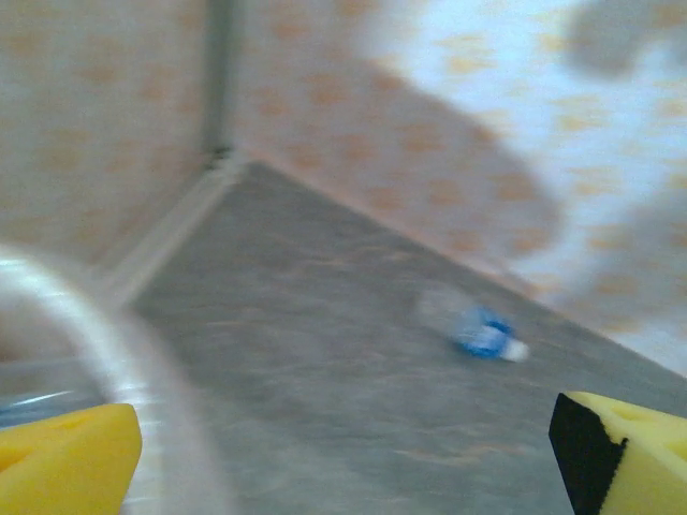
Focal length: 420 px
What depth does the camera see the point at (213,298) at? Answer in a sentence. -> The point at (213,298) has a depth from the camera of 53.3 cm.
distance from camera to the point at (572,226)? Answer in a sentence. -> From where the picture was taken, the point at (572,226) is about 57.0 cm away.
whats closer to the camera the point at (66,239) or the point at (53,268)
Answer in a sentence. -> Out of the point at (66,239) and the point at (53,268), closest to the camera is the point at (53,268).
